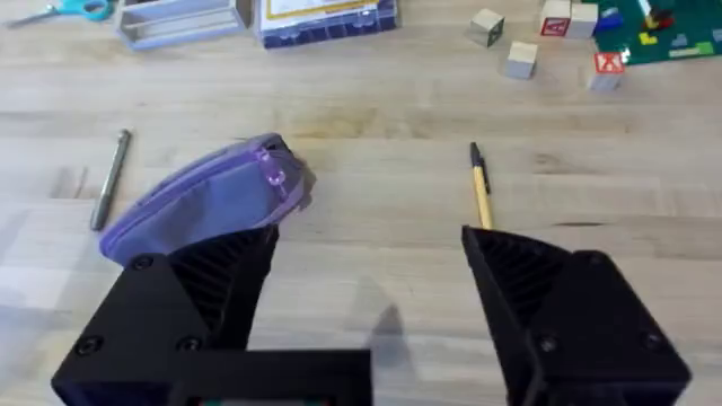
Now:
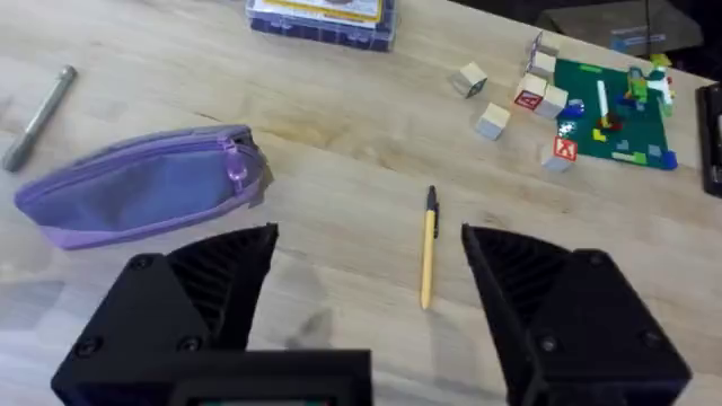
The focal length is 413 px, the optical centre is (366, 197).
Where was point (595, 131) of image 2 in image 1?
[641, 35]
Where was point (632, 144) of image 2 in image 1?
[690, 36]
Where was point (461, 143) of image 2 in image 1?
[494, 92]
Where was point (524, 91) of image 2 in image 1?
[547, 19]
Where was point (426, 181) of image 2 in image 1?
[466, 139]
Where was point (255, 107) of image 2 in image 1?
[285, 118]
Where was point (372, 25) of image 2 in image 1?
[374, 6]
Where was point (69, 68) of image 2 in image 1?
[124, 131]
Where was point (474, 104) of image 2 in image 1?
[498, 50]
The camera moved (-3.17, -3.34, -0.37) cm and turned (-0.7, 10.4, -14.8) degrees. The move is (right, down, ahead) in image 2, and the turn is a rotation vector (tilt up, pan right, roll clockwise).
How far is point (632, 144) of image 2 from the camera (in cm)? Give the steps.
Same point in image 1: (690, 36)
Lens distortion: small
With the camera's turn undone = (690, 36) rotated by (0.7, -10.4, 14.8) degrees = (610, 119)
Disparity in y = 119 - 144 = -25 px
Pixels from centre = 119 - 197 = -78 px
Depth = (focal length · move down - pixels from centre · move ahead) / disparity = (413 · (-3.34) - (-78) · (-0.37)) / (-25) = (-1379.42 - 28.86) / (-25) = -1408.28 / (-25) = 56.3 cm
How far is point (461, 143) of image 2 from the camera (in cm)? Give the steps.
Same point in image 1: (494, 92)
Lens distortion: small
With the camera's turn undone = (494, 92) rotated by (0.7, -10.4, 14.8) degrees = (438, 117)
Disparity in y = 117 - 143 = -26 px
Pixels from centre = 117 - 197 = -80 px
Depth = (focal length · move down - pixels from centre · move ahead) / disparity = (413 · (-3.34) - (-80) · (-0.37)) / (-26) = (-1379.42 - 29.6) / (-26) = -1409.02 / (-26) = 54.2 cm
